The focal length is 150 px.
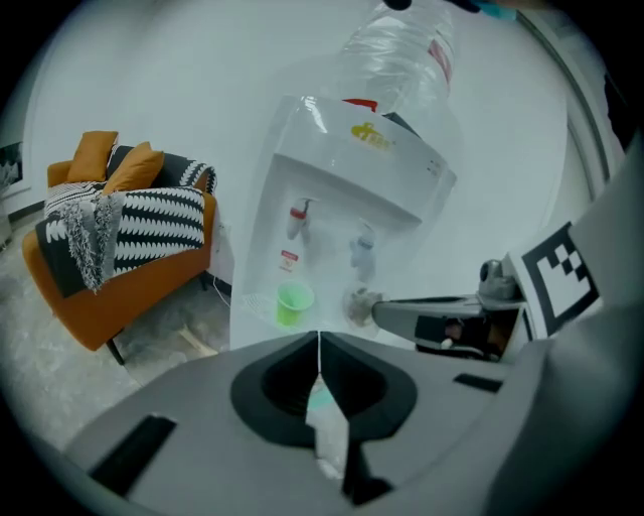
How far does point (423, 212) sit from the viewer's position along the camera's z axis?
204 mm

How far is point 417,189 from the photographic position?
0.19 meters

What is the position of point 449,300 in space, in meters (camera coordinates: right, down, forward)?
(0.122, 0.040, 0.118)

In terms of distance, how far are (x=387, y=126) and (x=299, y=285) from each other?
0.32 meters

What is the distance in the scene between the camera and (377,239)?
0.26m

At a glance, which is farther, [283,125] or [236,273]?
[236,273]

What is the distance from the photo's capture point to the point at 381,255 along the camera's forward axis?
26.8cm

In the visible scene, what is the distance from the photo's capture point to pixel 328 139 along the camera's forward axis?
18.1 centimetres

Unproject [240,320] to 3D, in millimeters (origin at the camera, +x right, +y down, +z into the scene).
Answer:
(-218, 168, 365)

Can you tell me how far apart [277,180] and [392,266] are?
0.25 metres

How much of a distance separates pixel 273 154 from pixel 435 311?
0.887 feet

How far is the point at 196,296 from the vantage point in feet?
2.29

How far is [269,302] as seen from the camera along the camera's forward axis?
1.082 ft

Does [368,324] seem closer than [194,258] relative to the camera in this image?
Yes

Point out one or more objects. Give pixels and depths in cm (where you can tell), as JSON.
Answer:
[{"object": "white water dispenser", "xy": [342, 170]}, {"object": "thin clear wrapper", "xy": [325, 424]}, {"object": "orange sofa", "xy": [151, 289]}, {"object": "green cup", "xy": [295, 301], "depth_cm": 30.8}]

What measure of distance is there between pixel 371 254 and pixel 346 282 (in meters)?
0.07

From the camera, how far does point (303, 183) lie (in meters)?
0.24
